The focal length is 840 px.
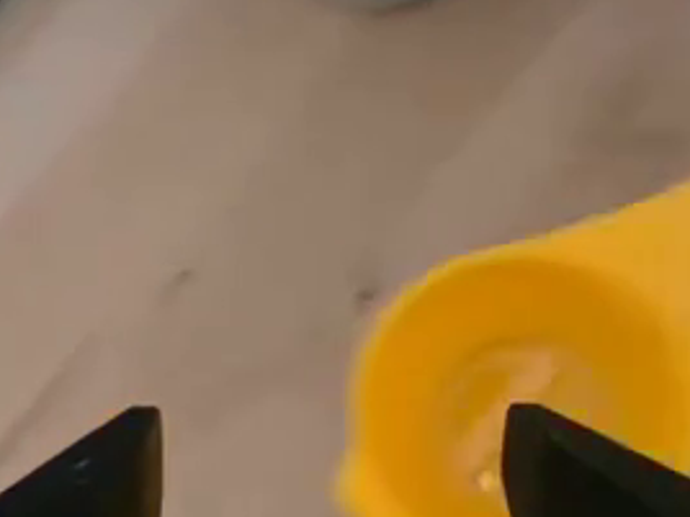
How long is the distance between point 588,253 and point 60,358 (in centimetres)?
14.2

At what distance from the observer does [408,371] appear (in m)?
0.17

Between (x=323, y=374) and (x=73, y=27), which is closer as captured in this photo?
(x=323, y=374)

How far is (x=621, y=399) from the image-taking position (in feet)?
0.54

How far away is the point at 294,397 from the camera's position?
206 mm

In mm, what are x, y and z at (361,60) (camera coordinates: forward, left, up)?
(233, -4, 54)

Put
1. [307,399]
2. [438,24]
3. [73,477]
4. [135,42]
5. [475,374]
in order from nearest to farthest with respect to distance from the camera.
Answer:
[73,477]
[475,374]
[307,399]
[438,24]
[135,42]

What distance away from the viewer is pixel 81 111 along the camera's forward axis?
25.0cm

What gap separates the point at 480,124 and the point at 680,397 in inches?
3.56

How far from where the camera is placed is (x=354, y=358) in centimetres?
20.6

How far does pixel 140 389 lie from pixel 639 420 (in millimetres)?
123

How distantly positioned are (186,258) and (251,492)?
0.07 metres

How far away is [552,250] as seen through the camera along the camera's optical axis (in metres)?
0.17

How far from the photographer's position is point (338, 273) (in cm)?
21.4

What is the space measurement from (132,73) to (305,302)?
0.09m

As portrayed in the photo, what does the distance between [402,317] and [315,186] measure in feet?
0.21

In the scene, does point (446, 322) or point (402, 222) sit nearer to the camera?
point (446, 322)

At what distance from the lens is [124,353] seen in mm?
221

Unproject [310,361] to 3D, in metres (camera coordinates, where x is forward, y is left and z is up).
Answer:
(0.208, 0.009, -0.026)

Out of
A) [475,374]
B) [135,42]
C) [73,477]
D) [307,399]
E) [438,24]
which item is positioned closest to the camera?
[73,477]

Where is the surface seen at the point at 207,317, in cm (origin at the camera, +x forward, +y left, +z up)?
(21.9, 3.7, -1.6)

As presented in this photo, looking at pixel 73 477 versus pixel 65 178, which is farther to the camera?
pixel 65 178

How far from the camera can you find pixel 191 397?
0.21 metres
